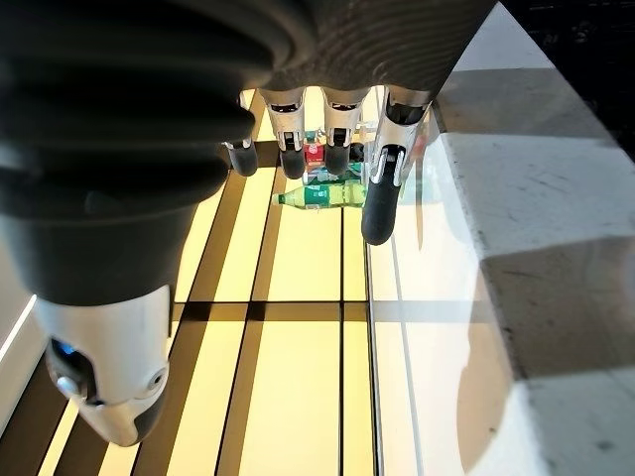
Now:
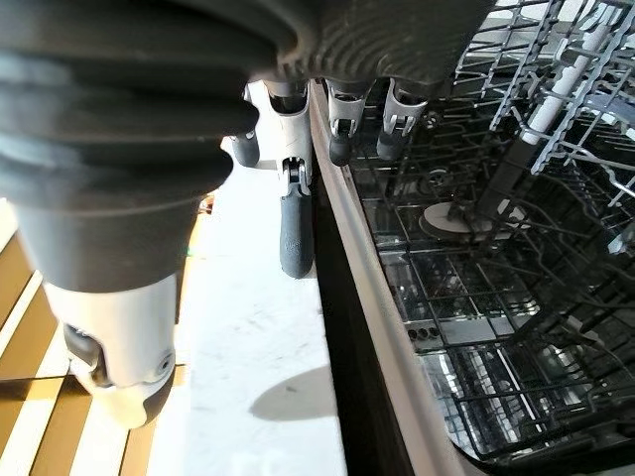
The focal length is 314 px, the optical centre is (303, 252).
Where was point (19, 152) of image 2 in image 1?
moved
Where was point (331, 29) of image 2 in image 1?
on the gripper
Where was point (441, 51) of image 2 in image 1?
on the gripper
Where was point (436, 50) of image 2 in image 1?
on the gripper
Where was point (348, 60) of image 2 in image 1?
on the gripper
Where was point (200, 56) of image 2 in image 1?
on the gripper
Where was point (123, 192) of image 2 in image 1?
on the gripper
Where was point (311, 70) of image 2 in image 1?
on the gripper
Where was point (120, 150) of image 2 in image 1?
on the gripper
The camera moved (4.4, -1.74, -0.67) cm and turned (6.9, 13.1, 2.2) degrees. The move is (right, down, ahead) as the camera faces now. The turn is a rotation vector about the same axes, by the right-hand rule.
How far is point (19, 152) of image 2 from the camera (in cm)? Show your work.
Match in image 1: it moved, so can't triangulate
Estimated depth: about 4.8 cm
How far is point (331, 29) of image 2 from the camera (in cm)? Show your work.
Match in image 1: it moves with the camera, so can't triangulate
Estimated depth: about 6.2 cm
